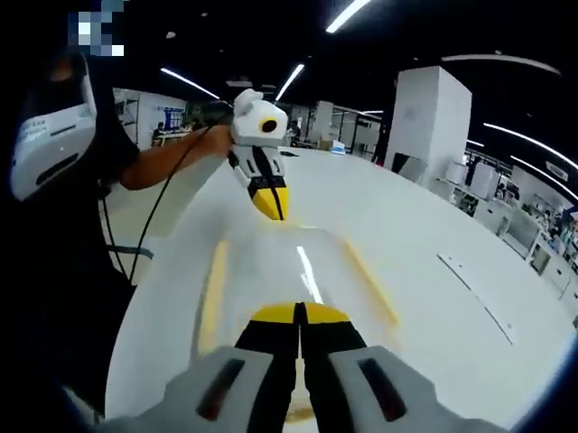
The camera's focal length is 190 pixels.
> Quick one: the storage box located at (298, 271) nearer the lens than the point at (200, 210)? (yes/no)
yes
> need distance the point at (436, 133) to the storage box located at (298, 271)
Answer in mm. Roughly is fine. Answer in a sentence.
The distance is about 2994 millimeters.
> Which is nearer to the camera, would you say: the point at (436, 133) or the point at (374, 320)? Answer in a sentence.
It's the point at (374, 320).
> For the point at (418, 273) and the point at (424, 125), whose distance to the camera is larger? Answer in a sentence.
The point at (424, 125) is further away.
> whether the point at (322, 169) is farther from the viewer than the point at (268, 215)
(yes/no)
yes
> Say how far the point at (268, 215) is from the point at (200, 210). Answer in mm. Roughly is fine. Tell me briefly.
Roughly 252 millimeters.
